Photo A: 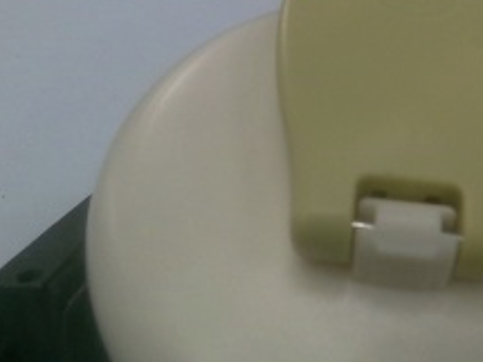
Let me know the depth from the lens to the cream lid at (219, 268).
6.5 cm
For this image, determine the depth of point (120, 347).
6.6 cm
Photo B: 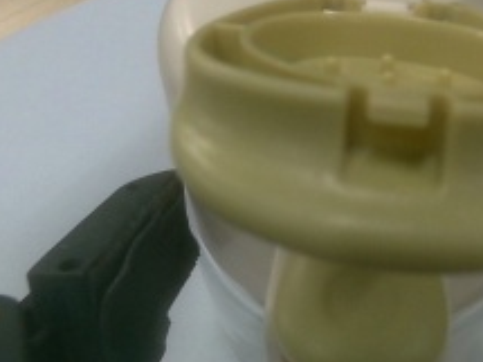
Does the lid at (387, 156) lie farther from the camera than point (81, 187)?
no
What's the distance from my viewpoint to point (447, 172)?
4.8 cm
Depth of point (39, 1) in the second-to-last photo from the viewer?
31.0 cm
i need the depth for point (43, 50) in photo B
28.0 cm
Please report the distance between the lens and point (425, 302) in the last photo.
4.7 cm
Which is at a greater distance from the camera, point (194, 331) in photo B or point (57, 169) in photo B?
point (57, 169) in photo B
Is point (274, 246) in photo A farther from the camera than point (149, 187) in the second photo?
no
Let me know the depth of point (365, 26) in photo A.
6.9 cm
